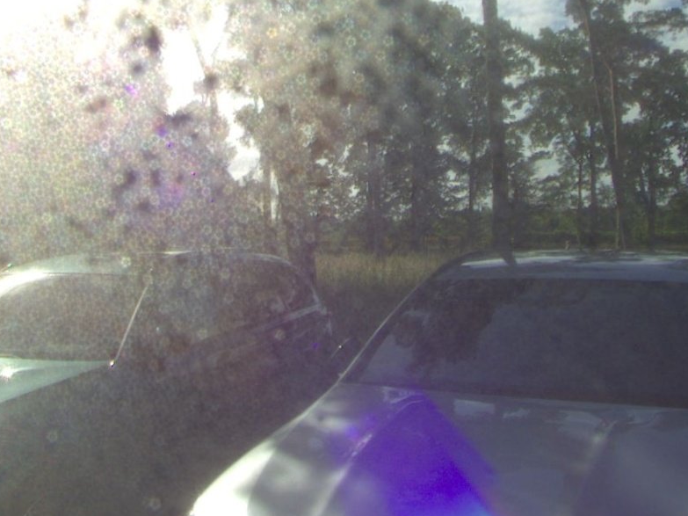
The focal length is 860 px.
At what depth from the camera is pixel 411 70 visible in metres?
12.2

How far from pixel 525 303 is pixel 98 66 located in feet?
21.3

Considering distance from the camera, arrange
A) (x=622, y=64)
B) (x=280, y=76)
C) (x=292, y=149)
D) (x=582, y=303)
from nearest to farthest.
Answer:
(x=582, y=303) → (x=280, y=76) → (x=292, y=149) → (x=622, y=64)

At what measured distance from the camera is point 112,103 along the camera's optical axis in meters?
22.3

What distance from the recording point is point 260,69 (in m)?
9.53

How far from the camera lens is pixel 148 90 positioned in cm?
2300

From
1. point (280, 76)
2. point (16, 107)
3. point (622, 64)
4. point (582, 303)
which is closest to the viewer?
point (582, 303)

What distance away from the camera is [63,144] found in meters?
24.5

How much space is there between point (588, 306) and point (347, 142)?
990cm

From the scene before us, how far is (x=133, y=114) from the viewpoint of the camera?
74.3 feet

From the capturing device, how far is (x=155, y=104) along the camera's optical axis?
2293cm

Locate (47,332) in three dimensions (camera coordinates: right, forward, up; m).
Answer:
(-1.96, 5.51, -0.47)

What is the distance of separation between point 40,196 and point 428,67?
1454cm

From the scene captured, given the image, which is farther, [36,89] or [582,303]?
[36,89]

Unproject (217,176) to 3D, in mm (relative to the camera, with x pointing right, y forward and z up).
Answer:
(-1440, 9598, 881)

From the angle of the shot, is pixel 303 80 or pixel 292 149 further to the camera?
pixel 292 149

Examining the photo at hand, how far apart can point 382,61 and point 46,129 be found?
1479 cm

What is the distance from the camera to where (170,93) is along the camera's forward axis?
78.3 feet

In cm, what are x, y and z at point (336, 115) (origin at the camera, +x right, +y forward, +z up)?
(-15, 1315, 208)

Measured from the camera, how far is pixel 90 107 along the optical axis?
2258cm

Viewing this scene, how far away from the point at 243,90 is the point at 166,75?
17631 millimetres

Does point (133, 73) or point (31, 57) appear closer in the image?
point (31, 57)

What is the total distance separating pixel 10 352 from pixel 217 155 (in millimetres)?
5357
